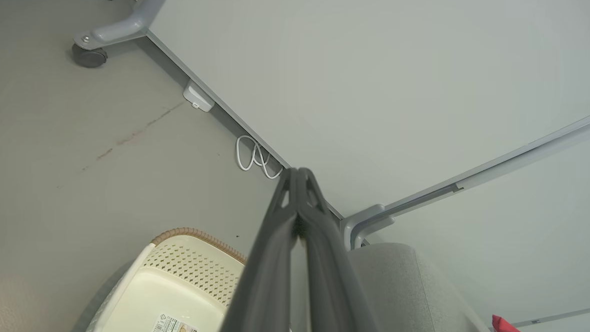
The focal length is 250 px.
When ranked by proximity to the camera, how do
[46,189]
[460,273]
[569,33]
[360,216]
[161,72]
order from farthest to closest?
[460,273] → [360,216] → [161,72] → [569,33] → [46,189]

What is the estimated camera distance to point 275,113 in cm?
74.8

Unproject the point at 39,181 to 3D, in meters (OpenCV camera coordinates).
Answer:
(-0.428, 0.027, 0.403)

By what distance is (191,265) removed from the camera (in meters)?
0.46

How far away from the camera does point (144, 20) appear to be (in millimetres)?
626

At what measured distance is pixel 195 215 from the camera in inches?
23.38

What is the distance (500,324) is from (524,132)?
0.51 meters

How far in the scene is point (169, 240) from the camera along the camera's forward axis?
38.4cm

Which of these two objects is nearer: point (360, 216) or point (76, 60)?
point (76, 60)

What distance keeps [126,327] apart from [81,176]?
0.909 ft

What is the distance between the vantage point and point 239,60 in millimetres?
666

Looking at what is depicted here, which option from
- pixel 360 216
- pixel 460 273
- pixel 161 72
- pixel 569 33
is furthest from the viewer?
pixel 460 273

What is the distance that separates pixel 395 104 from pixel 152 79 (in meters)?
0.69

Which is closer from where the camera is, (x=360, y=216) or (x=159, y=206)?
(x=159, y=206)

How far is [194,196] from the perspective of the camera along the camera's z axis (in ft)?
2.02

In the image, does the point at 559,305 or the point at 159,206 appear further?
the point at 559,305

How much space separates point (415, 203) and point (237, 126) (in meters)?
0.70

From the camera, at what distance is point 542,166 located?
0.70 metres

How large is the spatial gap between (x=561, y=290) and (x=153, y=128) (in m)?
1.75

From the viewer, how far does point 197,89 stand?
2.460 feet

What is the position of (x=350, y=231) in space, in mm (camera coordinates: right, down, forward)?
(223, 261, 972)

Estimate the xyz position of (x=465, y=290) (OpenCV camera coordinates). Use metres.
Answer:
(0.813, 0.595, 1.128)

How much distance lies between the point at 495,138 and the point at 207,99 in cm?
87.8
